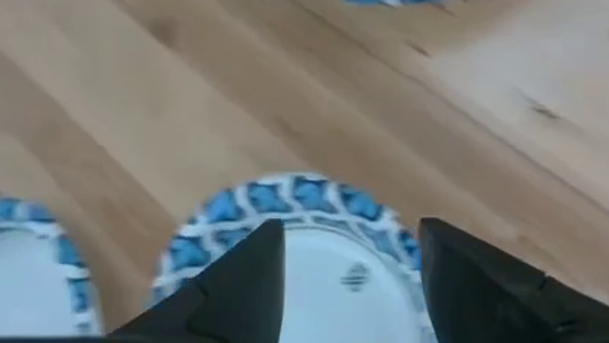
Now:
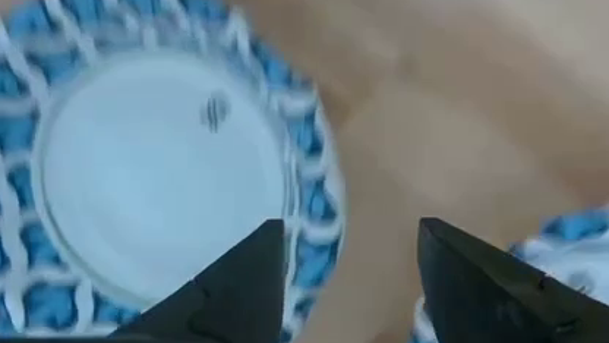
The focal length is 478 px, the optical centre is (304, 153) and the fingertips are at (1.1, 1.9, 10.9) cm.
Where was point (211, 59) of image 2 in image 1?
[356, 235]
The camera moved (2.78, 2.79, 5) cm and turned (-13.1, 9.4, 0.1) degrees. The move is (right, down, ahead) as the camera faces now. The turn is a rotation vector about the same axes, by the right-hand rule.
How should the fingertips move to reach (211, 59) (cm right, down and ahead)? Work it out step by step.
Same point in image 1: (356, 235)
Lens distortion: small
With the camera's turn undone = (356, 235) rotated by (13.1, -9.4, -0.1) degrees = (277, 125)
Disparity in x = 277 - 211 = 66 px
Pixels from centre = 277 - 304 = -27 px
Depth = (focal length · move right - pixels from centre · move ahead) / disparity = (478 · 2.78 - (-27) · 5) / 66 = (1328.84 - (-135)) / 66 = 1463.84 / 66 = 22.2 cm
Right of the camera = (x - centre x) · depth / focal length = (211 - 304) · 22.2 / 478 = -4.3 cm
Down from the camera = (y - centre y) · depth / focal length = (59 - 153) · 22.2 / 478 = -4.4 cm
From the fingertips = (right, down, depth) - fingertips = (-4.3, -4.4, 22.2) - (1.1, 1.9, 10.9) = (-5.4, -6.3, 11.3) cm
Would closing now pinch that exact spot? no
